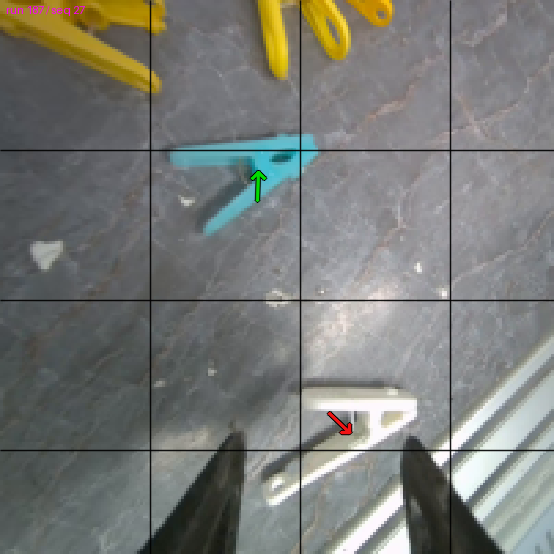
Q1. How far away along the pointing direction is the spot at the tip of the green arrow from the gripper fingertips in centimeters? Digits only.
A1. 6.1

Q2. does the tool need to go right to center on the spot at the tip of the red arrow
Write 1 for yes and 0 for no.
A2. 1

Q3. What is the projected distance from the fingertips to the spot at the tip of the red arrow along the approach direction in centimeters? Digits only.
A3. 3.8

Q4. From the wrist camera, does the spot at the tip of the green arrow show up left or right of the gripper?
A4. left

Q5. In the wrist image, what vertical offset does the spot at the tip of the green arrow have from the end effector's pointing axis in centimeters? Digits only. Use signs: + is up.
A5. +6.7

